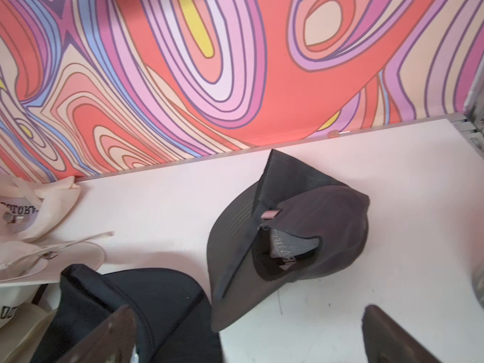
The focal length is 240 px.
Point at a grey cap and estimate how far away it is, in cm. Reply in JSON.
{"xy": [289, 233], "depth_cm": 22.2}
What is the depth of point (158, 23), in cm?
39.7
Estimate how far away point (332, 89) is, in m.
0.443
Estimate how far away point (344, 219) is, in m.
0.222
